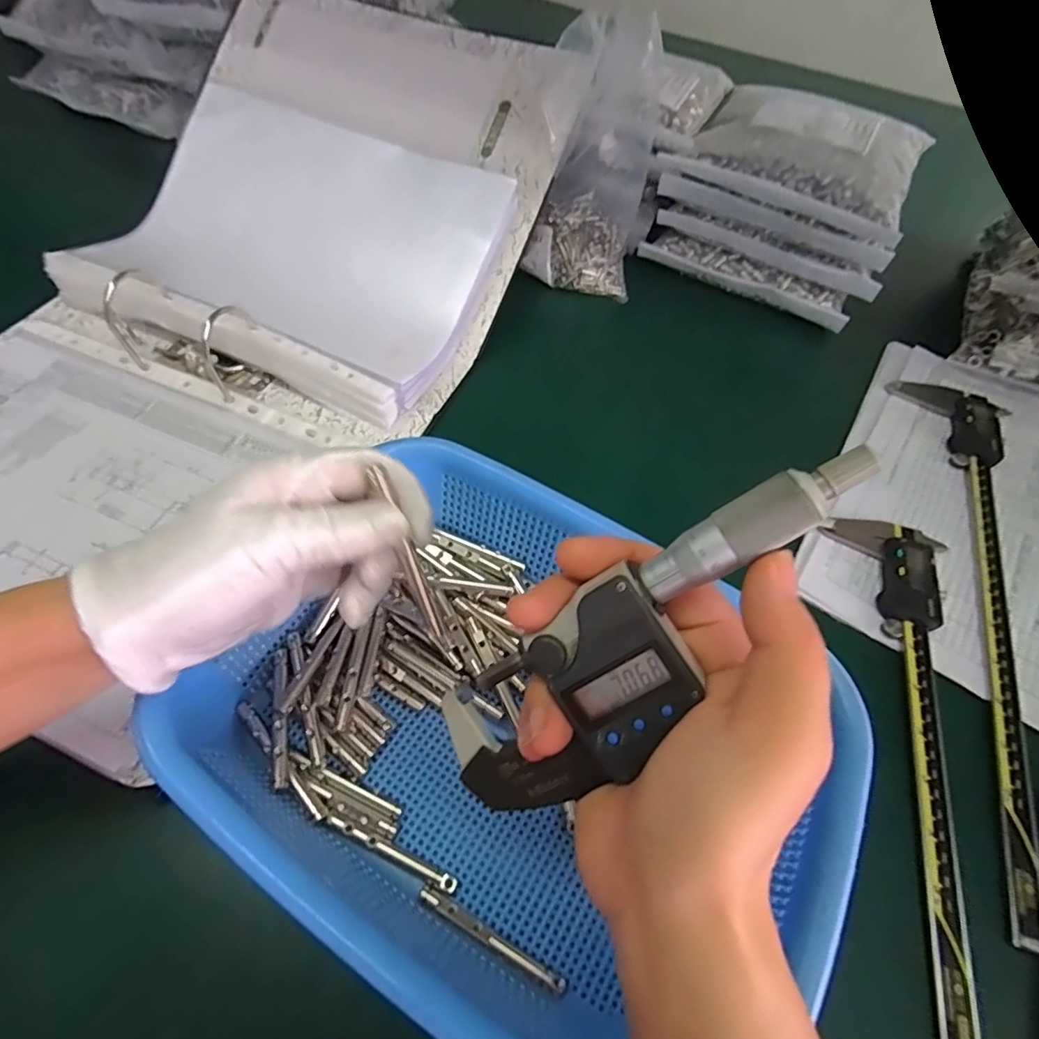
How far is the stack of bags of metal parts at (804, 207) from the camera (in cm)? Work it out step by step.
Edges: (655, 148), (901, 237)
True size ≈ 24.2 cm
Size in the image = √((901 - 655)² + (237 - 148)²) = 262 px
Focal length ≈ 560 px
Distance from the camera = focal length · true size / size in the image = 560 · 24.2 / 262 = 51.7 cm
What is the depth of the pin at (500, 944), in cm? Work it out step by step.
Edges: (420, 890), (564, 992)
True size ≈ 7.9 cm
Size in the image = √((564 - 420)² + (992 - 890)²) = 176 px
Distance from the camera = focal length · true size / size in the image = 560 · 7.9 / 176 = 25.1 cm
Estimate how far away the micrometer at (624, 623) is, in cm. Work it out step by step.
Edges: (472, 794), (878, 462)
True size ≈ 16.0 cm
Size in the image = √((878 - 472)² + (794 - 462)²) = 524 px
Distance from the camera = focal length · true size / size in the image = 560 · 16.0 / 524 = 17.1 cm
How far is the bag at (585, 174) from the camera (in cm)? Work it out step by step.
Edges: (619, 14), (573, 291)
True size ≈ 25.2 cm
Size in the image = √((619 - 573)² + (291 - 14)²) = 281 px
Distance from the camera = focal length · true size / size in the image = 560 · 25.2 / 281 = 50.2 cm
